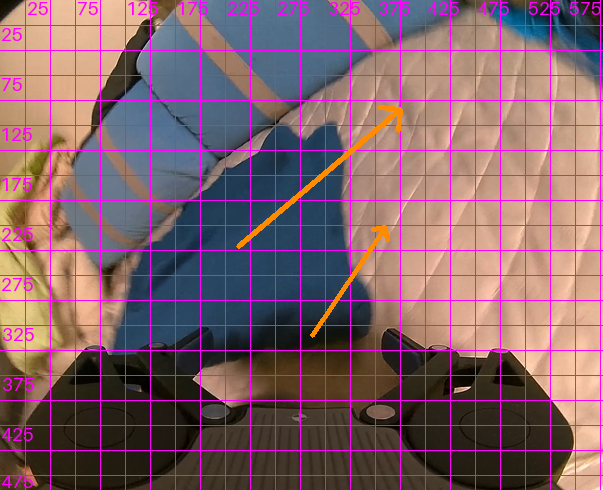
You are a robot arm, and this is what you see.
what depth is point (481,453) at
3.7 cm
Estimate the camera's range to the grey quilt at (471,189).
16.9 cm
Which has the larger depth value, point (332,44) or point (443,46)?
Point (332,44)
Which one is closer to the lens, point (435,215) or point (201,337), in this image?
Point (201,337)
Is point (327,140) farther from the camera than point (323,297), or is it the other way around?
Point (327,140)
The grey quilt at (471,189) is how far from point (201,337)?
19.2 cm
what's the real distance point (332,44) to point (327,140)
20.1 cm
